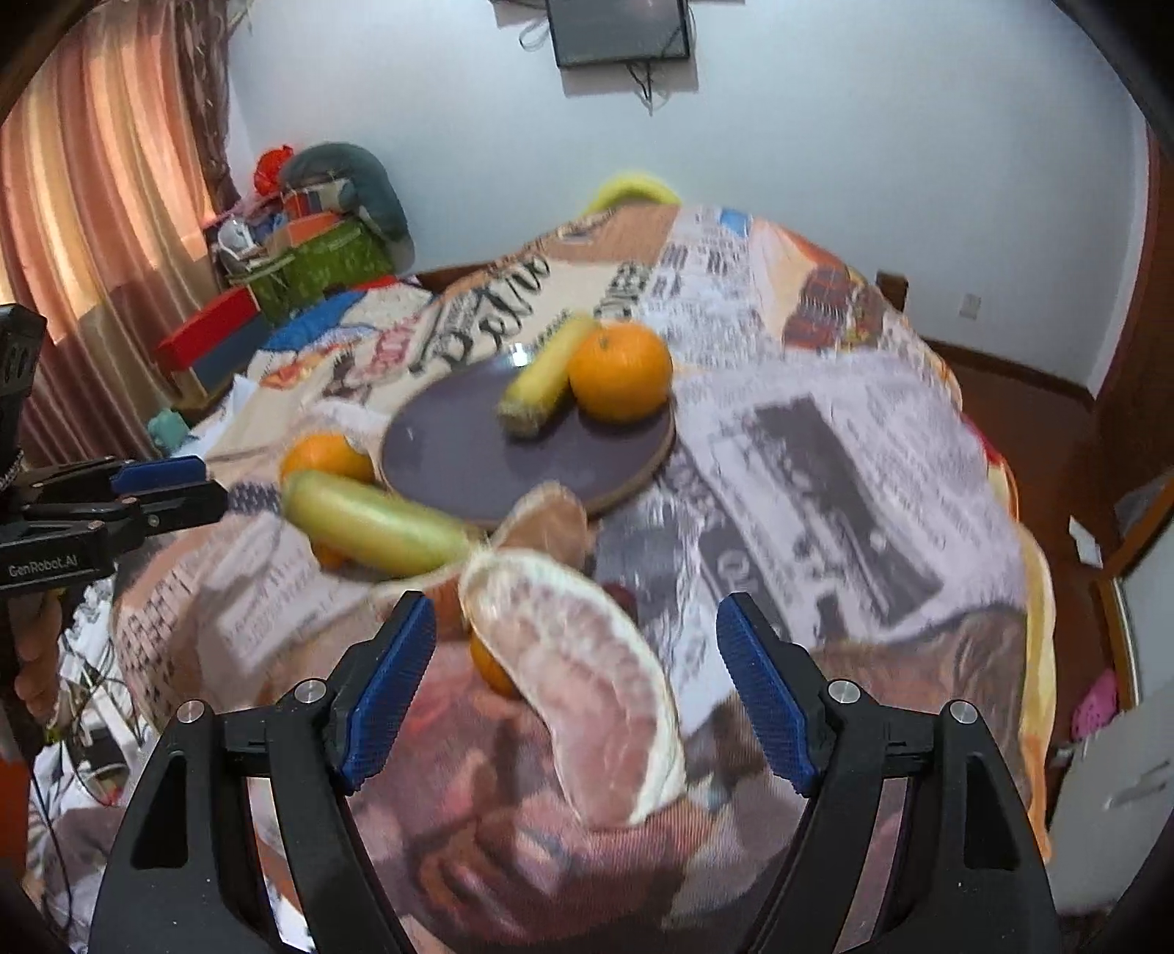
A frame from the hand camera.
[request] What's the grasp width for the small orange at pixel (621, 372)?
[reply] 6.5 cm
[request] the depth at the dark purple plate?
[reply] 29.3 cm
[request] Tell me the distance from the viewpoint to the peeled pomelo wedge at pixel (569, 647).
[reply] 15.3 cm
[request] Which is further into the scene, the yellow-green fruit at pixel (401, 538) or the small orange at pixel (621, 372)?
[reply] the small orange
